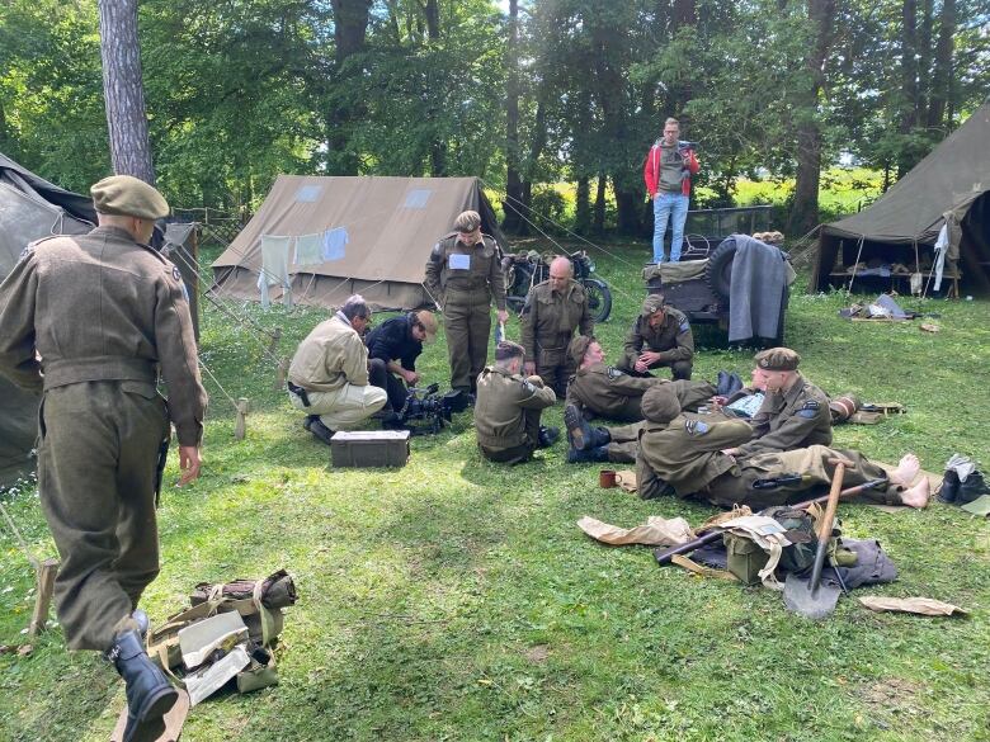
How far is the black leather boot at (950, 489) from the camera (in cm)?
468.8
